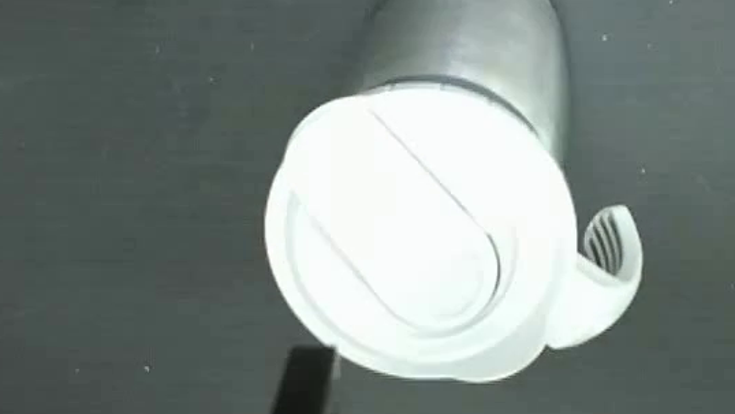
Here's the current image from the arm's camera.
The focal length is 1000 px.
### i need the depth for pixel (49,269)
583 millimeters

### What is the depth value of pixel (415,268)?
274 millimeters

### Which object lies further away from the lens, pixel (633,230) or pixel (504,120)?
pixel (633,230)

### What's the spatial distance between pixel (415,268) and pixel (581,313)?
71 millimeters

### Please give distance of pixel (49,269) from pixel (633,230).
327 millimeters

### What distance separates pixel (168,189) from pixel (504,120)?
322 millimeters

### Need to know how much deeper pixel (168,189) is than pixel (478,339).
268 millimeters

